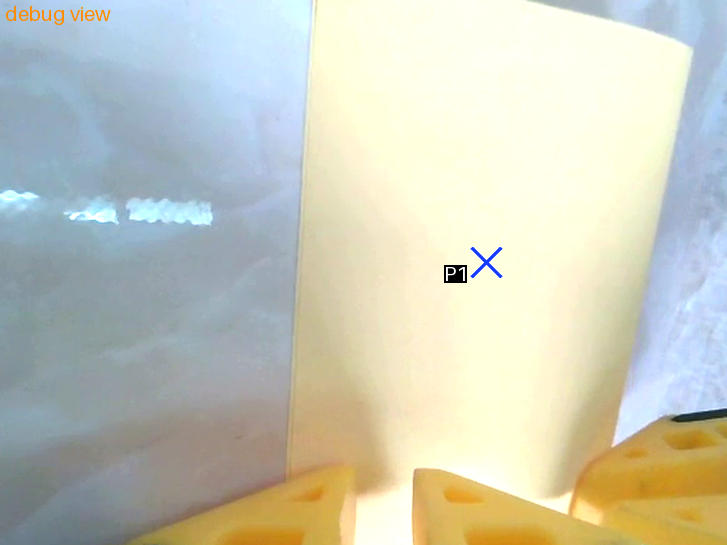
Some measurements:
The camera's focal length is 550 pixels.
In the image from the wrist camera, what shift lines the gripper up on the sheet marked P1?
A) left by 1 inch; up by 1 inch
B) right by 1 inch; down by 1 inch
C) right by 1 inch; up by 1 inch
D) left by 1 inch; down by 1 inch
C) right by 1 inch; up by 1 inch

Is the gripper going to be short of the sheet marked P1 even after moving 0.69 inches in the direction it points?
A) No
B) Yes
B) Yes

